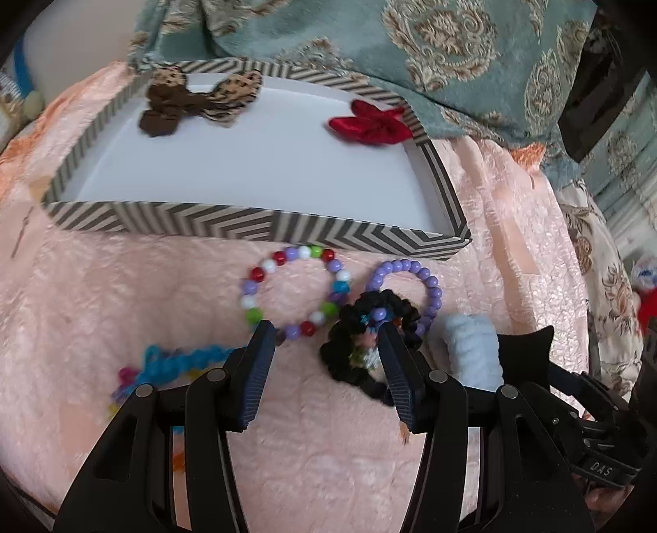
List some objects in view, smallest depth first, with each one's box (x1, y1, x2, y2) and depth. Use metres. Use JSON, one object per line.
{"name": "black scrunchie", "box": [320, 289, 422, 406], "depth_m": 0.129}
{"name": "light blue scrunchie", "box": [427, 314, 503, 392], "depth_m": 0.129}
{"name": "striped box lid", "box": [42, 58, 471, 260], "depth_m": 0.134}
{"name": "colorful beaded bracelet", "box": [241, 246, 351, 345], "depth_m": 0.160}
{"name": "brown leopard print bow", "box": [139, 66, 262, 137], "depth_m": 0.162}
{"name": "purple beaded bracelet", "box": [365, 258, 443, 337], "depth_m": 0.178}
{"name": "red bow", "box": [328, 100, 413, 145], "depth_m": 0.232}

